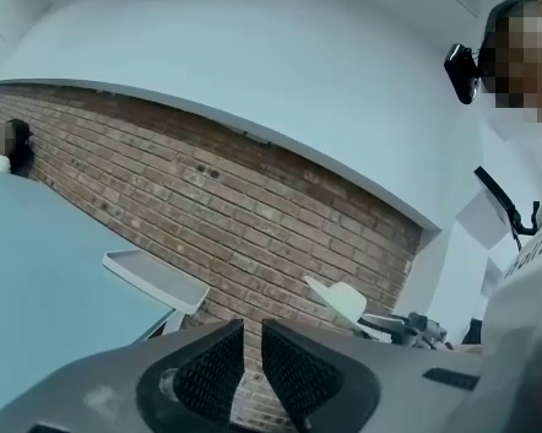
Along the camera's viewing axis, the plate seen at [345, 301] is 25.1 cm out.
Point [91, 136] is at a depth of 73.6 cm.
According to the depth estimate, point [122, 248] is 58.2 cm from the camera.
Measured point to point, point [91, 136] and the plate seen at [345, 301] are 136.3 cm apart.
